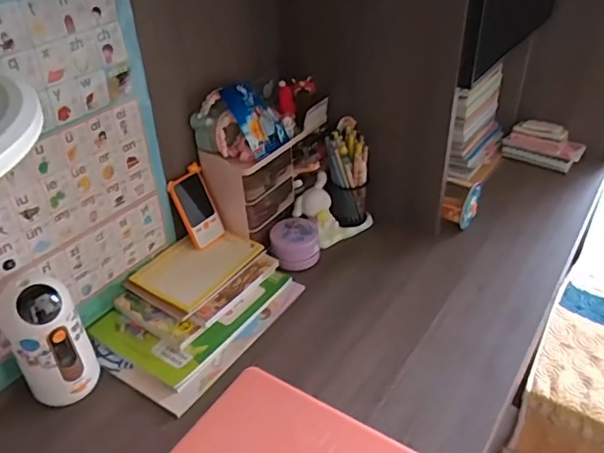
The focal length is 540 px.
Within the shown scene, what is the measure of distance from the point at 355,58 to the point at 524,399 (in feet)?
2.312

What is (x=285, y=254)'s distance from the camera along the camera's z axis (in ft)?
2.898

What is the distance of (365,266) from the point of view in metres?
0.887

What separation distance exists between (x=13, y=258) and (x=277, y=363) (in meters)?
0.355

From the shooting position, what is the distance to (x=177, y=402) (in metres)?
0.707

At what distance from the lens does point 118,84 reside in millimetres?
700

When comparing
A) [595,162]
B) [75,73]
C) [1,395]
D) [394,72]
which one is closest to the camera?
[75,73]

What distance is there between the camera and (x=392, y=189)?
0.948 metres

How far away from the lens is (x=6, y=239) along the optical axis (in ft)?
2.118

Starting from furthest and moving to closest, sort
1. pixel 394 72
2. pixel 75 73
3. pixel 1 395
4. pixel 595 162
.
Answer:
pixel 595 162, pixel 394 72, pixel 1 395, pixel 75 73

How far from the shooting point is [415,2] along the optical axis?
0.786 metres

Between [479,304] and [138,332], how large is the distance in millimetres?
506

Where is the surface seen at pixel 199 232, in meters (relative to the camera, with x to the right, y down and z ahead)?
(-0.163, 0.009, 0.872)

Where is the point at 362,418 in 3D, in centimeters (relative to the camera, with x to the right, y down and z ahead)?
(7.6, 24.1, 68.1)

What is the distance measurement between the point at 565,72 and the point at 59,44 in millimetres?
904

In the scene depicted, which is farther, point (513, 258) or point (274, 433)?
point (513, 258)

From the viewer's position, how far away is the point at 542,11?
1028mm

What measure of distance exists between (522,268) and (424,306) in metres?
0.181

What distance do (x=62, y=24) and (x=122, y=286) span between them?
14.80 inches

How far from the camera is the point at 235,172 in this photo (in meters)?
0.847

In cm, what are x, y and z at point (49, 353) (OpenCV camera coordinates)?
(-30.0, 15.1, 65.9)

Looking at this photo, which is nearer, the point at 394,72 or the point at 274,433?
the point at 274,433

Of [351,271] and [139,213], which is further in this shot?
[351,271]
